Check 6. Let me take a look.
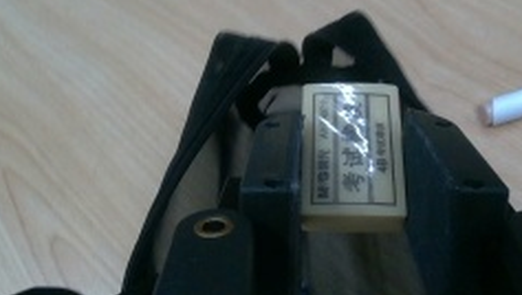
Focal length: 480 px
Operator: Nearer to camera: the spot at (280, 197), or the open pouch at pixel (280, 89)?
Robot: The spot at (280, 197).
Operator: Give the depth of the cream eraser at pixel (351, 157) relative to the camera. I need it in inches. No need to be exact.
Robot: 4 inches.
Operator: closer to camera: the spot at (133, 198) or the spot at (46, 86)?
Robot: The spot at (133, 198).
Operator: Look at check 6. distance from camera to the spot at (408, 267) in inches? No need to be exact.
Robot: 7 inches.
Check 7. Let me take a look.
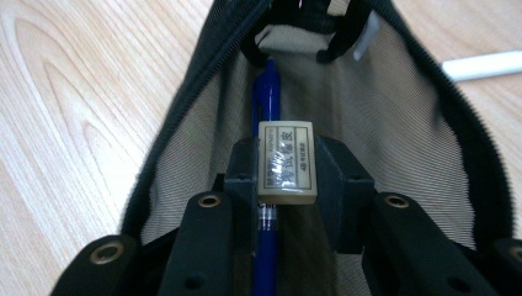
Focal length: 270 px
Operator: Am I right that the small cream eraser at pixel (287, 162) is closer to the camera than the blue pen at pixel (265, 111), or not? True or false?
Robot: True.
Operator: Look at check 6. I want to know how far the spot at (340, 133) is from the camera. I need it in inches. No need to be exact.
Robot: 4 inches.
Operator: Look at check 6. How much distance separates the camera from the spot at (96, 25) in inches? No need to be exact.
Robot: 12 inches.
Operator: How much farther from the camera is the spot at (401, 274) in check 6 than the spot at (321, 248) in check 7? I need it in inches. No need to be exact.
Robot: 2 inches.
